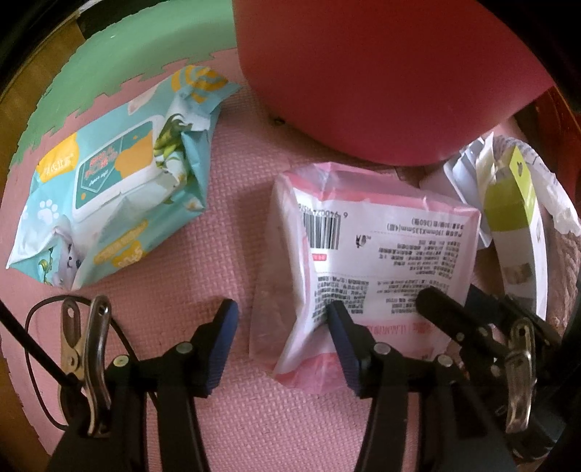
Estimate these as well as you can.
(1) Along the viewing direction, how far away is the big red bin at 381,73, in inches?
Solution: ~2.4 inches.
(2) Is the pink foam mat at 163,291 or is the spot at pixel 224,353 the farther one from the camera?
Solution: The pink foam mat at 163,291.
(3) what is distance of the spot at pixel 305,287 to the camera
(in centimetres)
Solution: ~8.9 centimetres.
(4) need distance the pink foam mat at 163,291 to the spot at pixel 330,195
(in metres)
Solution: ~0.113 metres.
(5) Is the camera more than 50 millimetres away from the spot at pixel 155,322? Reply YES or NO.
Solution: YES.
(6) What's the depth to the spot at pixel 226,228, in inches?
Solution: ~5.3 inches.
